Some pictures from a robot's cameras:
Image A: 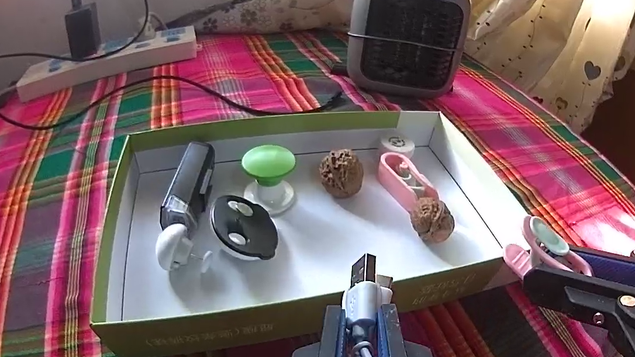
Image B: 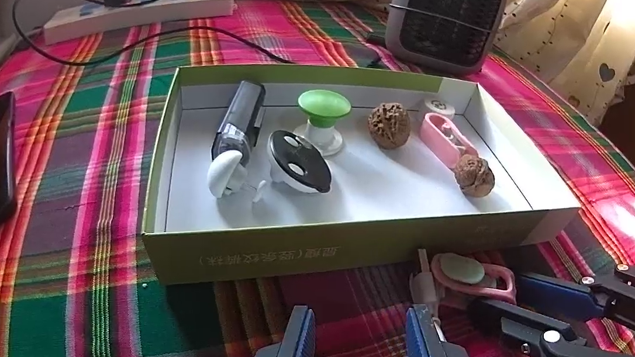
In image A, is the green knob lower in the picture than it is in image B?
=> Yes.
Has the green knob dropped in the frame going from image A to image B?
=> No.
